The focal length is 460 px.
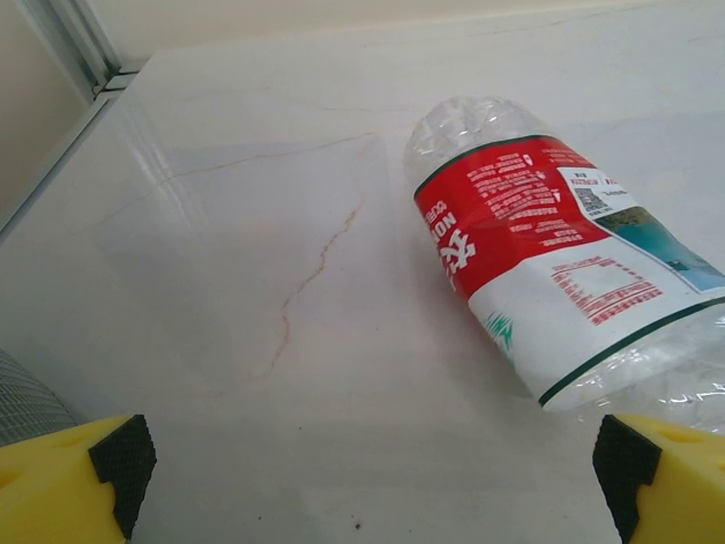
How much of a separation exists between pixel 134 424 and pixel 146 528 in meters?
0.09

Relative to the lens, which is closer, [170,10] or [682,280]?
[682,280]

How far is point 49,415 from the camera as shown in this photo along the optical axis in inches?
6.51

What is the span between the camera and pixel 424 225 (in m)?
0.22

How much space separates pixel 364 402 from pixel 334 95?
22.7 cm

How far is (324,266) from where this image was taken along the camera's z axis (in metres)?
0.22

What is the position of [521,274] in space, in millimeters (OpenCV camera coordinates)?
(49, 1, 139)

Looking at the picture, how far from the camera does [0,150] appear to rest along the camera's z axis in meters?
0.35

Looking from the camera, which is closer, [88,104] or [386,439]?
[386,439]

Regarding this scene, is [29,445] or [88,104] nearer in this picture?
[29,445]

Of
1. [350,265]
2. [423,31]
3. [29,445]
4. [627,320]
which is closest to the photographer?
[29,445]

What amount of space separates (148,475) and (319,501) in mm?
72

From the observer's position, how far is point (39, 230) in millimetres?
267

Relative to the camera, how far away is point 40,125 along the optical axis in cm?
38.5

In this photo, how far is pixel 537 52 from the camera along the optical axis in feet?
1.04

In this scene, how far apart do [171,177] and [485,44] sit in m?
0.24

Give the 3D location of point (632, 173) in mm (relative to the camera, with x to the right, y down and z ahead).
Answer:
(136, -50, 228)

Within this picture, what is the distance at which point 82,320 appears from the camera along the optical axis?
217 millimetres

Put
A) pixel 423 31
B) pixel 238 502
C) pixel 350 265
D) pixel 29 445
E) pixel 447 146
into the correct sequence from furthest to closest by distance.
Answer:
pixel 423 31
pixel 350 265
pixel 447 146
pixel 238 502
pixel 29 445

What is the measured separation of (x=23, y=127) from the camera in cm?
37.0

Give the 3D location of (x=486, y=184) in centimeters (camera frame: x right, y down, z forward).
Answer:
(4.5, -3.2, 16.3)

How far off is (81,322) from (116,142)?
160 millimetres

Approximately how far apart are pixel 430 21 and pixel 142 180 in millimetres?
272
